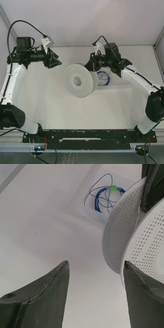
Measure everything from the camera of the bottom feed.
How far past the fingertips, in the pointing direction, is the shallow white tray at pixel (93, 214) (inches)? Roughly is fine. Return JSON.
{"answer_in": 12}
